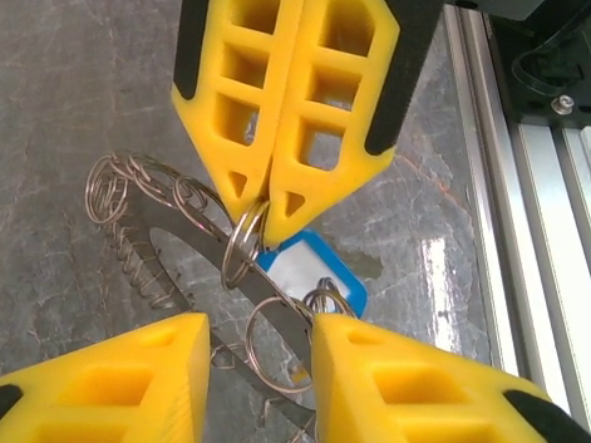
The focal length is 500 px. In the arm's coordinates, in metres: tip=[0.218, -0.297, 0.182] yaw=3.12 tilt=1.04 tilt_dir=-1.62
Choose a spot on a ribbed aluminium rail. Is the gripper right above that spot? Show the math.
Ribbed aluminium rail: pixel (523, 227)
Spot straight below the gripper: (246, 423)
Gap right in the image: about 0.166 m
Gap up in the image: about 0.104 m
Image right, in the arm's axes = (cos(yaw), sin(yaw)) = (cos(3.12), sin(3.12)) = (-1.000, 0.022)
Image up, in the arm's axes = (-sin(yaw), cos(yaw)) = (-0.022, -1.000)
Move = gap right * image right + gap up * image up = 0.166 * (-1.000, 0.022) + 0.104 * (-0.022, -1.000) = (-0.168, -0.100) m
Goal = tip + move = (0.218, -0.297) + (-0.168, -0.100) = (0.050, -0.397) m
Distance to move = sqrt((-0.168)^2 + (-0.100)^2) = 0.196 m
Lined up (within 0.02 m)? 0.196 >= 0.02, so no
